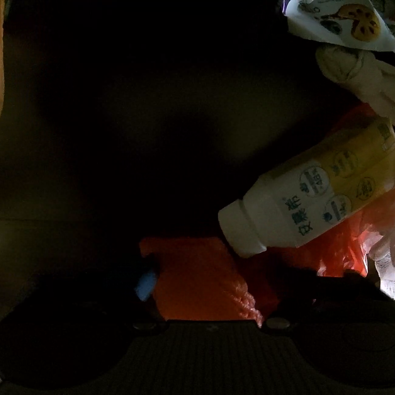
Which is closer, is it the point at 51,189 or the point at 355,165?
the point at 355,165

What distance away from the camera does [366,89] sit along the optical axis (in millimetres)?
113

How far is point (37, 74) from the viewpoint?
0.12 m

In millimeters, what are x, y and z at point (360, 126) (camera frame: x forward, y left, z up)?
(114, -104, 47)

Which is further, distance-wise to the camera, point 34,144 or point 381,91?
point 34,144

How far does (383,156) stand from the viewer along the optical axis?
103 mm

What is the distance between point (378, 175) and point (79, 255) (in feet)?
0.76

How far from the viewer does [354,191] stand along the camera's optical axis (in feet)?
0.37

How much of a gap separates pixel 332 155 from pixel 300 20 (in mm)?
91

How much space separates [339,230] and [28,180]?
0.24 metres

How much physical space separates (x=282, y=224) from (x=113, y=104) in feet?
0.43

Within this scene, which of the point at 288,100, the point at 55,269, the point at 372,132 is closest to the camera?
the point at 372,132

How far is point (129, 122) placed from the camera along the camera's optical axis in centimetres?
13.9

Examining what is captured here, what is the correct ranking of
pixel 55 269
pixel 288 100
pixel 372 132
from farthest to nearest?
pixel 55 269
pixel 288 100
pixel 372 132

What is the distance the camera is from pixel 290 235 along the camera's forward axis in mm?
128

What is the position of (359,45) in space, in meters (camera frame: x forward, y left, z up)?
(0.098, -0.107, 0.105)

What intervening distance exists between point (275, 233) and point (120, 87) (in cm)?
13.5

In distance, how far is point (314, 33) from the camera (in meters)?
0.10

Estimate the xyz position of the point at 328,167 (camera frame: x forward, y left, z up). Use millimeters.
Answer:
(115, -75, 18)

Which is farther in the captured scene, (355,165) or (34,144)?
(34,144)

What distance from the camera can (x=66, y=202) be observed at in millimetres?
157

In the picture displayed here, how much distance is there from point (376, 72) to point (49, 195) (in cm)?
26.4

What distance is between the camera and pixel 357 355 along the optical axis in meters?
0.04
